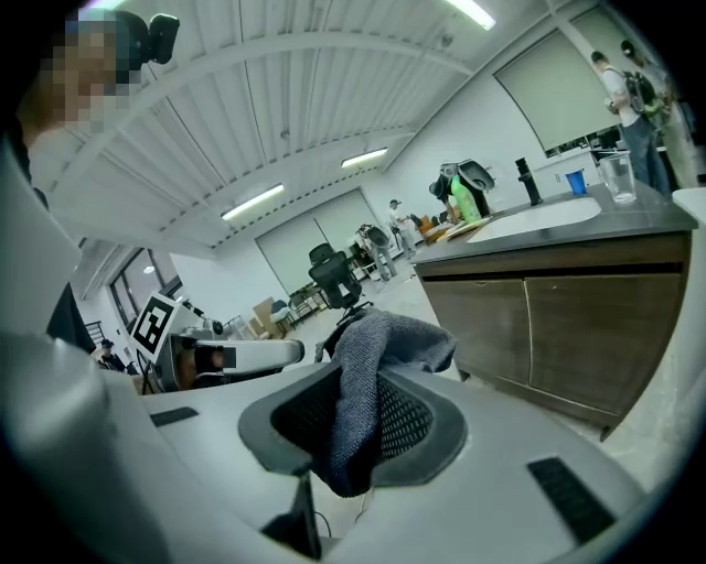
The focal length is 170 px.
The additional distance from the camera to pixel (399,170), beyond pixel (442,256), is 3.77 meters.
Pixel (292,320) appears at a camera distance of 3.96 meters.
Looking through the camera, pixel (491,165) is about 2.31 meters away.
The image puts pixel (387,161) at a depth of 4.30 meters.
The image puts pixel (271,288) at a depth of 4.12 meters.
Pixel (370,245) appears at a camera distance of 3.11 meters.
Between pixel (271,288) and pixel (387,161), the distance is 4.89 meters.
